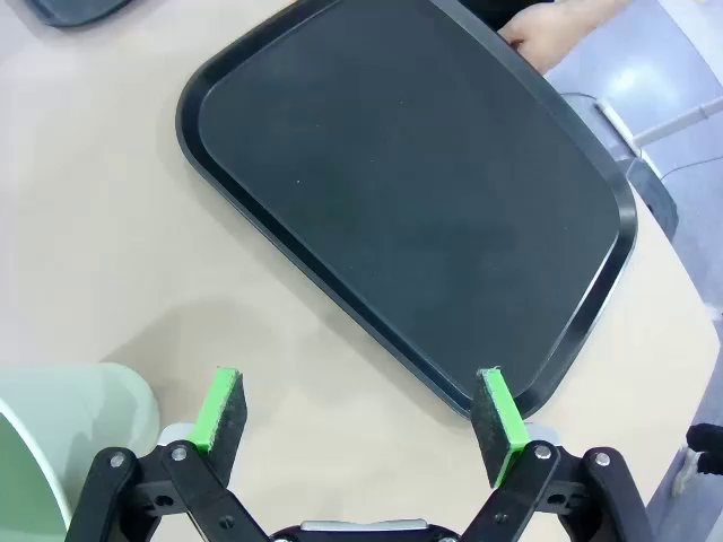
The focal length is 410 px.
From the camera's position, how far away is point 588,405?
1.013 ft

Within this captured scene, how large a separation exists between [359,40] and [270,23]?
72 millimetres

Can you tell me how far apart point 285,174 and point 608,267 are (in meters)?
0.276

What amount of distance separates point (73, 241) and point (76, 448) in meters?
0.179

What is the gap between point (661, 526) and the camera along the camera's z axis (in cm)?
133.8

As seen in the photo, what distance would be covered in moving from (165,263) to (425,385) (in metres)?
0.195

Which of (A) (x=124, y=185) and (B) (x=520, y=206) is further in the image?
(B) (x=520, y=206)

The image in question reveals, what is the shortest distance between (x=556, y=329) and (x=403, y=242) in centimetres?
14.2

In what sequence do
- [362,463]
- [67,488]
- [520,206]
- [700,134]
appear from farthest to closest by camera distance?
[700,134]
[520,206]
[362,463]
[67,488]

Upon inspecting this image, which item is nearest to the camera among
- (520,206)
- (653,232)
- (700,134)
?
(520,206)

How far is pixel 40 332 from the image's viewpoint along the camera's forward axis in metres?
0.219

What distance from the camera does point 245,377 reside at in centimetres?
25.2

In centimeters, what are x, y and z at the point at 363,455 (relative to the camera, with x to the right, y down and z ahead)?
(0.0, 12.1, 26.5)

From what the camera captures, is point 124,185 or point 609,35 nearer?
point 124,185

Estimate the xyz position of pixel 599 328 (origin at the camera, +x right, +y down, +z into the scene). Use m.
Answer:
(0.206, 0.042, 0.315)

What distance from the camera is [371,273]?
270 millimetres

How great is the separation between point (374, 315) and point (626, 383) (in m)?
0.257

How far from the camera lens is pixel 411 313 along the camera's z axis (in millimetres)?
272

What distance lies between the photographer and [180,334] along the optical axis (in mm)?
244

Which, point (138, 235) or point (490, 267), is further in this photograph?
point (490, 267)

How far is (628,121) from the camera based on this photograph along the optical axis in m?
1.382

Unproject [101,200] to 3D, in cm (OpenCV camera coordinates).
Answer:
(-17.9, -5.5, 23.6)

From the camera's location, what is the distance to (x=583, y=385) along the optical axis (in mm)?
308
